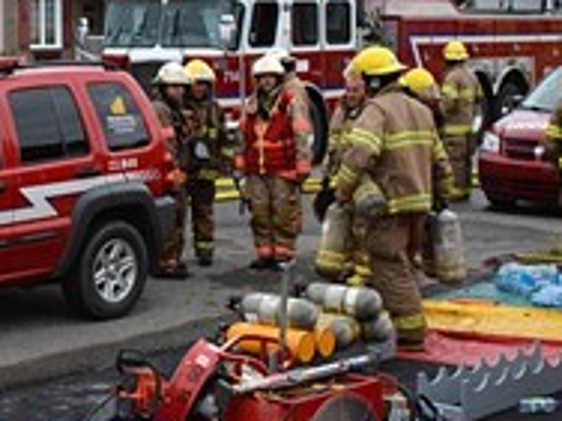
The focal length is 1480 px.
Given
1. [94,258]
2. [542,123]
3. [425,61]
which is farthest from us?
[425,61]

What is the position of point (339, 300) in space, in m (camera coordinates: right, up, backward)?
(0.30, -0.47, -8.04)

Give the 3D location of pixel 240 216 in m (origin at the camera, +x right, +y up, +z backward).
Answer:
(-0.45, -0.06, -16.40)

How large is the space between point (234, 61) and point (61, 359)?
35.9ft

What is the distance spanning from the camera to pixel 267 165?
12336 mm

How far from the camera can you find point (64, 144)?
10.1 metres

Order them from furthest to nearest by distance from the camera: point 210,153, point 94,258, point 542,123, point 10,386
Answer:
point 542,123
point 210,153
point 94,258
point 10,386

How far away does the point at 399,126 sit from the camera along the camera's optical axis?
937 cm

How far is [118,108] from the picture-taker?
35.1ft

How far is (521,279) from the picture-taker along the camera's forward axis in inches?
467

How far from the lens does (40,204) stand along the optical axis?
32.3 feet

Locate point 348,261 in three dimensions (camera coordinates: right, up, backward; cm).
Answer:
(43, -33, -990)

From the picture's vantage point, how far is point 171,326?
10370mm

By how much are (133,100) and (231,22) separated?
872 cm

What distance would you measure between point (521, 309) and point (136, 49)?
33.6 ft

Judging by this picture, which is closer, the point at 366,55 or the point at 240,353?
the point at 240,353

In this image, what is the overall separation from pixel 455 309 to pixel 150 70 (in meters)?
9.69

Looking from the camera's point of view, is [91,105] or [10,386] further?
[91,105]

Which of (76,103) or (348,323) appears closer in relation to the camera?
(348,323)

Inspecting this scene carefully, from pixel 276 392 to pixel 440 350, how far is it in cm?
409

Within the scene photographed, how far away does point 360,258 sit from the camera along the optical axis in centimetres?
982

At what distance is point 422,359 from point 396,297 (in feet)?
1.37

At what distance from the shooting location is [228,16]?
19.7 metres
